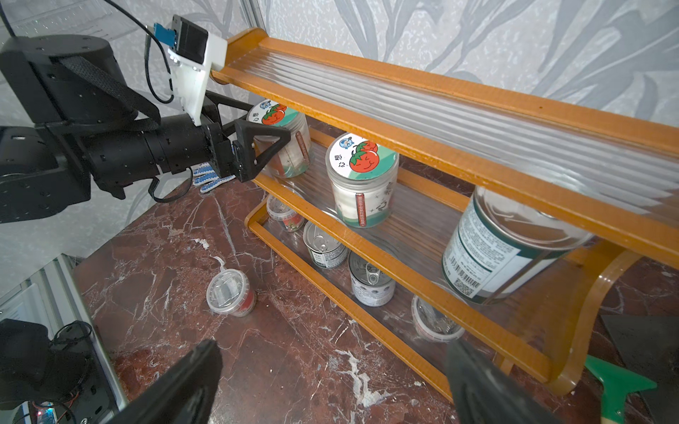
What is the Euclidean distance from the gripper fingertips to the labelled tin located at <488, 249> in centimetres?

15.0 cm

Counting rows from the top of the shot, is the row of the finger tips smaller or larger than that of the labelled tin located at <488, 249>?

larger

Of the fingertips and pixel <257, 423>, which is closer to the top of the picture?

the fingertips

